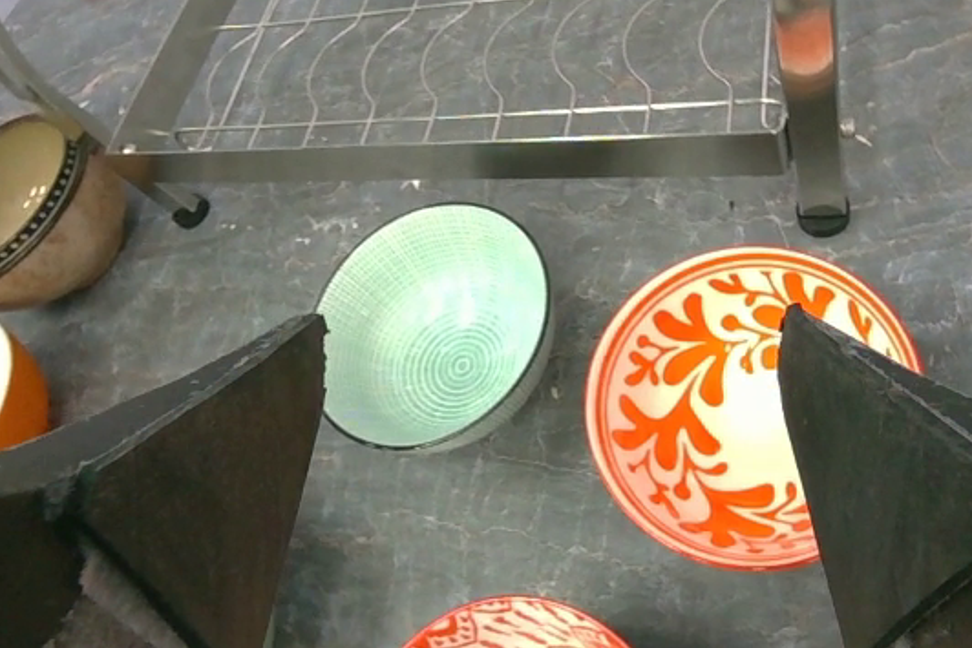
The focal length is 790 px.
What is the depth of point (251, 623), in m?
0.112
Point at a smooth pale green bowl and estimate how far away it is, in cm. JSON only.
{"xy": [435, 298], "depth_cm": 37.5}
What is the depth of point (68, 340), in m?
0.478
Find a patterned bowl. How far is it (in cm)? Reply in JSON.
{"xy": [684, 407], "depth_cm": 31.4}
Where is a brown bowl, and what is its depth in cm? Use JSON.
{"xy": [17, 225], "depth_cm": 43.8}
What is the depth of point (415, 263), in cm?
36.8
